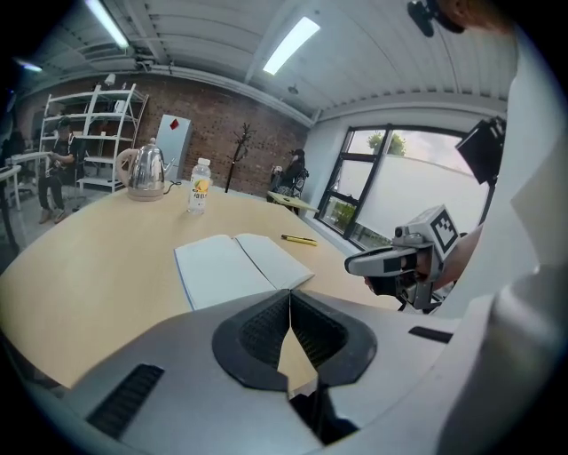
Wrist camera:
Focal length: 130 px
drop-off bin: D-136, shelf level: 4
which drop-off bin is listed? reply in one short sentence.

the drop-off bin is D-136.

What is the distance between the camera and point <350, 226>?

2.23 meters, roughly.

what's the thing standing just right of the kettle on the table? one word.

bottle

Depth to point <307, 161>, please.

Maybe 3.13 meters.

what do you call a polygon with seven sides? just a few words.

a heptagon

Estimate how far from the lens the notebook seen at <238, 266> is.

Around 0.28 meters.

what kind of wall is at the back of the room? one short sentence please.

it's a brick wall.

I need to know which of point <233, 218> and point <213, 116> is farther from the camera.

I'd go with point <213, 116>.

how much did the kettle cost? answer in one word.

unknown

